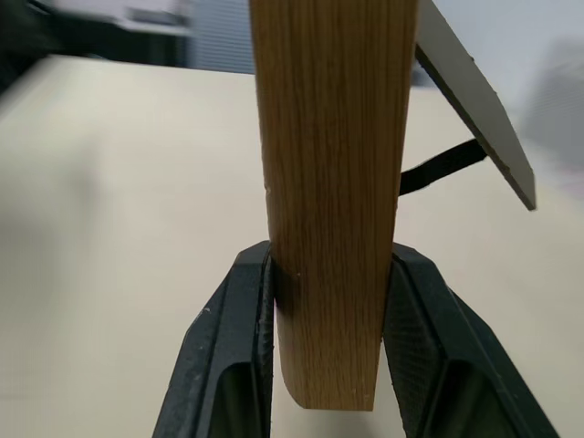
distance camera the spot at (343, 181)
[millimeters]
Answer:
71
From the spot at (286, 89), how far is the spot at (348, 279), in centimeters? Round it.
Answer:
4
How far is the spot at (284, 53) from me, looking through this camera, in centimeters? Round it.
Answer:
6
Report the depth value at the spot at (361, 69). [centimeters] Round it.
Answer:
6
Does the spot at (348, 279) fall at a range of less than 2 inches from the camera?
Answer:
No
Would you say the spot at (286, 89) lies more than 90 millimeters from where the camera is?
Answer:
No
